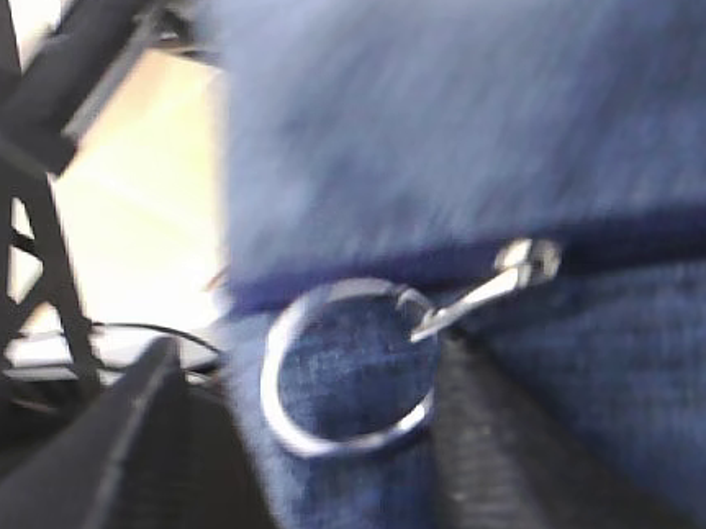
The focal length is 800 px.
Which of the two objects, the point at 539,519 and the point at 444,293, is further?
the point at 444,293

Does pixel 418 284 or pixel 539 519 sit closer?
pixel 539 519

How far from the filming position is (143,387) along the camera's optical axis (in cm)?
9.8

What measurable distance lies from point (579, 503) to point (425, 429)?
3.6 centimetres

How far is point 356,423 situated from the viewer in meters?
0.12

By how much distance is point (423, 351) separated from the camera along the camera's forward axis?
0.11m

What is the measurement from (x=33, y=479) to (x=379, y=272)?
0.174 feet

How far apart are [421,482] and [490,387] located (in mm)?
20

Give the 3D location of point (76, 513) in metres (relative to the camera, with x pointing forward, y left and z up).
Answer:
(0.074, 0.025, -0.023)

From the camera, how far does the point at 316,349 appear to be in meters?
0.12

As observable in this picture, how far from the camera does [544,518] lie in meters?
0.07

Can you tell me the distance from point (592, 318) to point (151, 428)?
57mm

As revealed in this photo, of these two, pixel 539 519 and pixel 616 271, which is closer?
pixel 539 519

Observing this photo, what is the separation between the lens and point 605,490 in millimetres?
81

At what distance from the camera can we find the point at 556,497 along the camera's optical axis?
0.08 m

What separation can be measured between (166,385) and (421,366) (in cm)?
3.7

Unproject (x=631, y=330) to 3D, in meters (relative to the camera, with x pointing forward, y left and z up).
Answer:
(0.105, -0.035, -0.008)

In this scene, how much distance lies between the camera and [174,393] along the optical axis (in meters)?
0.10

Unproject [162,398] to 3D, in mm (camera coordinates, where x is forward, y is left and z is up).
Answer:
(96, 23, -16)

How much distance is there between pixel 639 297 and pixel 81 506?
0.07 meters

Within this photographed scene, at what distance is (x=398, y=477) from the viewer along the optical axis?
0.370 ft
